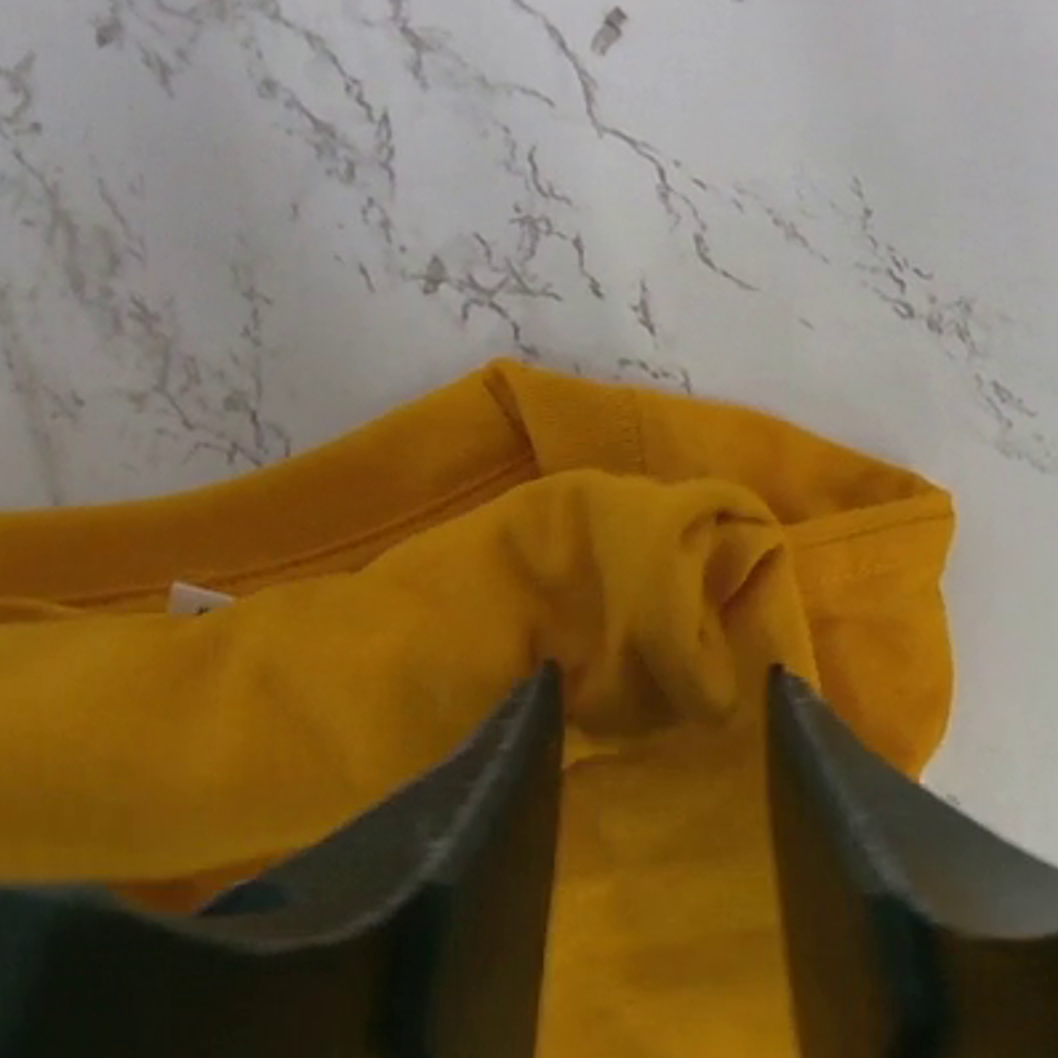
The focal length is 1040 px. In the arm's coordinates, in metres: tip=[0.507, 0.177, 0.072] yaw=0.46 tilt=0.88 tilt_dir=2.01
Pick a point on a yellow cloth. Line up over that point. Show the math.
Yellow cloth: at (38, 728)
Where the gripper would land: (663, 696)
Offset right in the image ≈ -0.086 m
Offset up in the image ≈ -0.003 m
Image right, in the arm's axes = (cos(yaw), sin(yaw)) = (cos(0.46), sin(0.46)) = (0.896, 0.444)
Image up, in the arm's axes = (-sin(yaw), cos(yaw)) = (-0.444, 0.896)
Move = offset right × image right + offset up × image up = -0.086 × (0.896, 0.444) + (-0.003) × (-0.444, 0.896) = (-0.076, -0.041) m
Target = tip + move = (0.507, 0.177) + (-0.076, -0.041) = (0.431, 0.136) m
Distance to move = √((-0.076)² + (-0.041)²) = 0.086 m
Lined up before the move (within 0.02 m)? 0.086 ≥ 0.02, so no
